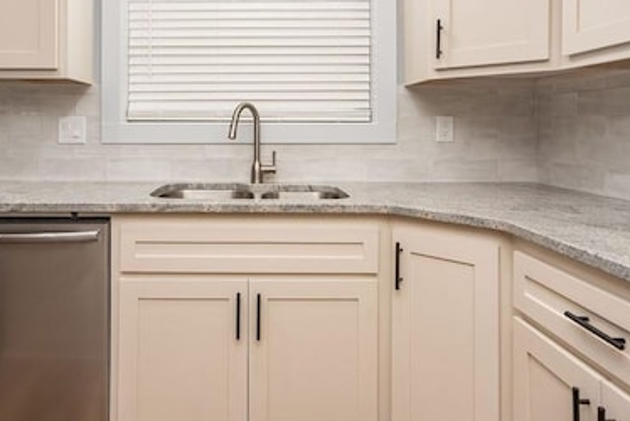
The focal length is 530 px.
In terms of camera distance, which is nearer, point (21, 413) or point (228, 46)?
point (21, 413)

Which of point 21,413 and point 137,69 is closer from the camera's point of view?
point 21,413

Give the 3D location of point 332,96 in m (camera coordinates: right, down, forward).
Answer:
(0.08, -0.53, 2.44)

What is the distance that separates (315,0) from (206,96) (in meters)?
0.68

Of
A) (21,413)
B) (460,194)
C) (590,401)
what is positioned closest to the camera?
(590,401)

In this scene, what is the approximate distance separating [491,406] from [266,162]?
4.20ft

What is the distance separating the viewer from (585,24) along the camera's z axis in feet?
5.26

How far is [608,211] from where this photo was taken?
1.73 metres

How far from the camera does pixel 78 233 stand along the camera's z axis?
5.61 feet

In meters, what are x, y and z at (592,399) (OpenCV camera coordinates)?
(0.58, 0.39, 1.24)

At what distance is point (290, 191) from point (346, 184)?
0.84 feet

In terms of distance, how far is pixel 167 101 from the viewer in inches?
93.3

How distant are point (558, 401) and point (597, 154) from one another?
1113 mm

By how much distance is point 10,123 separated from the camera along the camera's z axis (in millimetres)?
2230

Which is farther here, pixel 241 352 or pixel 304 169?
pixel 304 169

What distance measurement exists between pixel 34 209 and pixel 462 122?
72.0 inches

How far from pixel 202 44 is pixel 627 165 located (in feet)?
5.79

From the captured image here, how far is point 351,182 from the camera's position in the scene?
2434mm

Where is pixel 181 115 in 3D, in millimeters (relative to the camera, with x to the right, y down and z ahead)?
(-626, -443, 2367)

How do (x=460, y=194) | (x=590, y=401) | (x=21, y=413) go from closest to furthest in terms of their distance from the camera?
(x=590, y=401), (x=21, y=413), (x=460, y=194)

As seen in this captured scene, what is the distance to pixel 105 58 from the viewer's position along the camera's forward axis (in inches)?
88.2

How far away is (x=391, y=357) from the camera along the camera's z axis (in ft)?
6.24

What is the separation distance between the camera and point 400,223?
1820mm
